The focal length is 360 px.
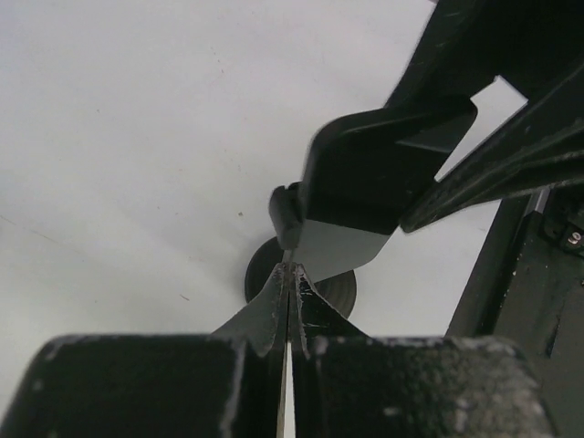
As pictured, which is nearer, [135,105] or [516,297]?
[516,297]

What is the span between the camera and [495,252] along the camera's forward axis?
41.1cm

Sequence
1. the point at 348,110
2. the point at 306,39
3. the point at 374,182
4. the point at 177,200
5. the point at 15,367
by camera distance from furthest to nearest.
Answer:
the point at 306,39
the point at 348,110
the point at 177,200
the point at 15,367
the point at 374,182

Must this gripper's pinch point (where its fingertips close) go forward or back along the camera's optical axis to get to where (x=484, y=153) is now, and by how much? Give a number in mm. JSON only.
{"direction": "back", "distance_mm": 33}

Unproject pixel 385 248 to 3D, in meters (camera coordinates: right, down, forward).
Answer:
(0.100, 0.029, 0.393)

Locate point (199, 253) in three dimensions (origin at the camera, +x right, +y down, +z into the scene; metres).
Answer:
(-0.097, 0.032, 0.362)

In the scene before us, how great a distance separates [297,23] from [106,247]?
0.41 metres

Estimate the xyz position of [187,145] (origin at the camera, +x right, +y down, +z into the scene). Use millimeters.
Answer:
(-125, -89, 412)

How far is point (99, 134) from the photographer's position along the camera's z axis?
0.40 metres

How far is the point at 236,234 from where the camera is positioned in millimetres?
376

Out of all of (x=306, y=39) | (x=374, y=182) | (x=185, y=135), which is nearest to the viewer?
(x=374, y=182)

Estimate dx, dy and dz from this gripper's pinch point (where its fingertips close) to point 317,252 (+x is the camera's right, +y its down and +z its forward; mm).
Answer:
(13, -2, 36)

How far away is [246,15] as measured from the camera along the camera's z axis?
52.0cm

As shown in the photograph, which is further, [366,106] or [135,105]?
[366,106]

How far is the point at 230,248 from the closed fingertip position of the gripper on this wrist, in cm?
22.9

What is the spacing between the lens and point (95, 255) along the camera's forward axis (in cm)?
34.6

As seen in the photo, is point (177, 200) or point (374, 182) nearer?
point (374, 182)

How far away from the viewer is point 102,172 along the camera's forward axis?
384mm

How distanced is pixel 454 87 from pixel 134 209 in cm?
32.9

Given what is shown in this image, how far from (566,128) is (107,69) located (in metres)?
0.49

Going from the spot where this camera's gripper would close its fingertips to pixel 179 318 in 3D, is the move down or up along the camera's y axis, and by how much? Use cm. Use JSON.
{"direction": "down", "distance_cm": 7.3}

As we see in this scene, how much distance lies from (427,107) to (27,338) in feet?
1.19

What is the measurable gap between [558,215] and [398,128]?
41.1cm

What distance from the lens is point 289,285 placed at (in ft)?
0.37

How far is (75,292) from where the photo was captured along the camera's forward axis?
33.0 cm

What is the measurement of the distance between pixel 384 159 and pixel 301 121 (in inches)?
13.05

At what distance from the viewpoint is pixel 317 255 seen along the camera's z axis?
18.9 cm
